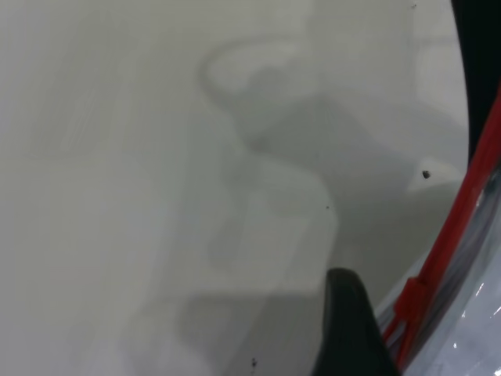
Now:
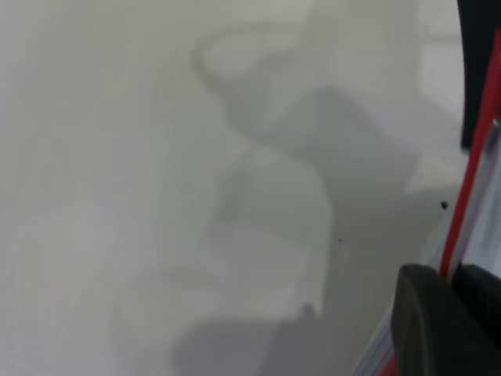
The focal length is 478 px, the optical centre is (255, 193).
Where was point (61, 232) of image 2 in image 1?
[63, 216]
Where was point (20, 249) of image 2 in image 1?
[26, 232]
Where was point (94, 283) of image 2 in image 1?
[95, 262]
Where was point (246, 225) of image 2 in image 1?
[236, 208]
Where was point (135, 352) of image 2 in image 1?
[134, 325]
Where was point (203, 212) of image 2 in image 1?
[196, 196]
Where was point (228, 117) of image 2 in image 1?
[218, 106]
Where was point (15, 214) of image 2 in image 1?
[20, 199]
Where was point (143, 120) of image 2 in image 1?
[138, 110]
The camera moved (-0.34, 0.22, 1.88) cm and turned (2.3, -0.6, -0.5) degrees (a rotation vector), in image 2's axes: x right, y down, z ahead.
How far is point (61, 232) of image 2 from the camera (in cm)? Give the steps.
Match in image 1: (63, 216)
Lens distortion: small
Corrected for the turn = (63, 216) rotated by (-2.3, 0.6, 0.5) degrees = (68, 233)
Disparity in x = 68 - 61 = 7 px, too small to triangulate
Estimated depth ≈ 25.3 cm
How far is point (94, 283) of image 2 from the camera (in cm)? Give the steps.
Match in image 1: (95, 262)
Lens distortion: small
Corrected for the turn = (95, 262) rotated by (-2.3, 0.6, 0.5) degrees = (99, 280)
Disparity in x = 99 - 94 = 5 px, too small to triangulate
Estimated depth ≈ 24.4 cm
